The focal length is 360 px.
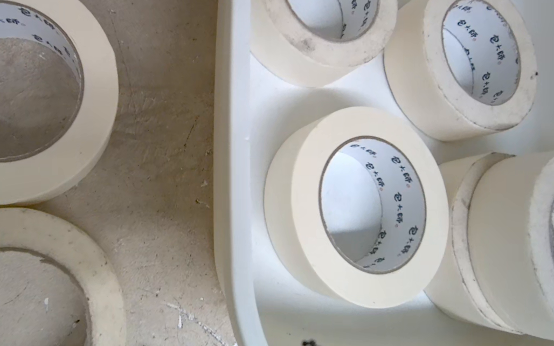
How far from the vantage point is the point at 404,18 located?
0.31m

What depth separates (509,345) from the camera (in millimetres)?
302

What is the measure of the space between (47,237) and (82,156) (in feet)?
0.14

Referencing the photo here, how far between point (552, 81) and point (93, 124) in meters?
0.38

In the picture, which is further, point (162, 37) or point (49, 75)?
point (162, 37)

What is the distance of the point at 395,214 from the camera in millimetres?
284

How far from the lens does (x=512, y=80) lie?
33.5 centimetres

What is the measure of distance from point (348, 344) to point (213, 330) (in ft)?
0.31

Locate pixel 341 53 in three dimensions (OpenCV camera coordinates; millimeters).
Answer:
(39, -74, 253)

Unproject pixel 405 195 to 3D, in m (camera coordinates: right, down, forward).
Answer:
(0.083, 0.014, 0.276)

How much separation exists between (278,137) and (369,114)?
60 mm

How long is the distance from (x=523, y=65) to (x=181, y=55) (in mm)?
270

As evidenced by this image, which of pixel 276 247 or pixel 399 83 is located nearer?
pixel 276 247

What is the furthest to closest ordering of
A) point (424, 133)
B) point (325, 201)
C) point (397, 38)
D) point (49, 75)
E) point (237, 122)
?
point (424, 133), point (397, 38), point (325, 201), point (49, 75), point (237, 122)

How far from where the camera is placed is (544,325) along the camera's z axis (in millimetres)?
257

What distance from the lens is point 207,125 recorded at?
0.795 feet

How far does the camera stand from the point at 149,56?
22.9 centimetres

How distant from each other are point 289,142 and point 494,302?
6.30 inches

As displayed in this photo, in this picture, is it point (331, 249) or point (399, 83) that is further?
point (399, 83)

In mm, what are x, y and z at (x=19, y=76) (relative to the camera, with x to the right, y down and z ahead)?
(-154, -54, 187)

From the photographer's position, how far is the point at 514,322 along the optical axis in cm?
27.0

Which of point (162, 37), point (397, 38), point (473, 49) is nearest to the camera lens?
point (162, 37)

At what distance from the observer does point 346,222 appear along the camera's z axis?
0.920 feet
